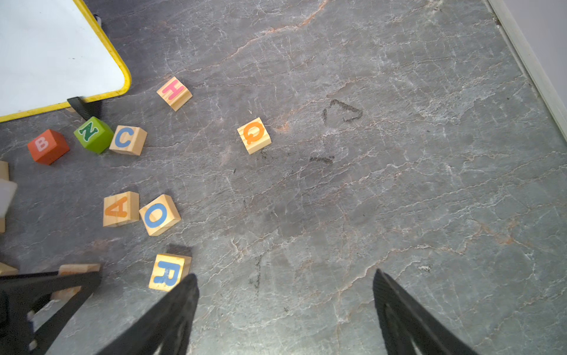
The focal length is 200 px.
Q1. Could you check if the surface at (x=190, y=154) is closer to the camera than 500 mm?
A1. yes

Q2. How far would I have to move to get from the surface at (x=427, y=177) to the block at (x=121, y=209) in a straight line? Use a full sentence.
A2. distance from the surface at (x=427, y=177) to the block at (x=121, y=209) is roughly 339 mm

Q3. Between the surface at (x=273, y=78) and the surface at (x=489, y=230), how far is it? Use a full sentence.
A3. The surface at (x=489, y=230) and the surface at (x=273, y=78) are 292 mm apart.

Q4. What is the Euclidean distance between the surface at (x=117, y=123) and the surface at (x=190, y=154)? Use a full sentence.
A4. Going straight from the surface at (x=117, y=123) to the surface at (x=190, y=154) covers 113 mm.

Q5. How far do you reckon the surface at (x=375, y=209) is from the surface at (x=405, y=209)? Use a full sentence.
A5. The 3D distance between the surface at (x=375, y=209) and the surface at (x=405, y=209) comes to 32 mm.

